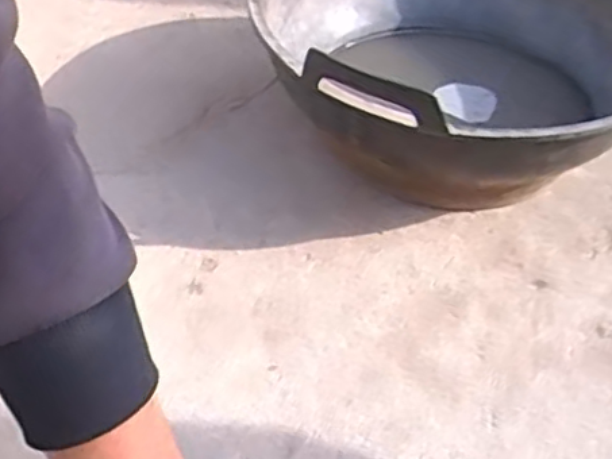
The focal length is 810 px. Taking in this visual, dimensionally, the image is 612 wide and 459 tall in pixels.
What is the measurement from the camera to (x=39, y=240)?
317mm

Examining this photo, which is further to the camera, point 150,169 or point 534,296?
point 150,169

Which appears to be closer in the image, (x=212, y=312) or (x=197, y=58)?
(x=212, y=312)

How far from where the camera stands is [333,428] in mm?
568

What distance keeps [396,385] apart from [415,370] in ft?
0.07

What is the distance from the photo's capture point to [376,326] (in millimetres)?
638

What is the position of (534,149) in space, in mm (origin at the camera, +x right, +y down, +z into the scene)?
(170, -60, 613)

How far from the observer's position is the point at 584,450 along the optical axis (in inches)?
22.70

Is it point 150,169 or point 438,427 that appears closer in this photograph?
point 438,427

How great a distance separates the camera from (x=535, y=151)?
61.8cm

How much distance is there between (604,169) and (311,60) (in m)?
0.34

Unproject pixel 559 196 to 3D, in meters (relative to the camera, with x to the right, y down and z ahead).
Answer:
(0.234, -0.031, 0.763)

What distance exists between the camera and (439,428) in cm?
57.6

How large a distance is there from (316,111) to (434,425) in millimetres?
270

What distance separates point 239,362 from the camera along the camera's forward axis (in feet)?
1.98

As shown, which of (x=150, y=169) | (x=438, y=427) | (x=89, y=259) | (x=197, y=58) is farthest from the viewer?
(x=197, y=58)

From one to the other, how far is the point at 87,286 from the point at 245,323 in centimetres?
30.2

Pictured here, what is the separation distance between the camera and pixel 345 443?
562 mm

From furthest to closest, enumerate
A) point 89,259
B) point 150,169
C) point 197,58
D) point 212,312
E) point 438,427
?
point 197,58
point 150,169
point 212,312
point 438,427
point 89,259

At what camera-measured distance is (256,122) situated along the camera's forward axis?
80.4cm

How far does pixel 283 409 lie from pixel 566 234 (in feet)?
1.03

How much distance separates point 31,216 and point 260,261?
14.55 inches

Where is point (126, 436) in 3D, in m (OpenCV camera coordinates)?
(-0.079, 0.091, 0.356)
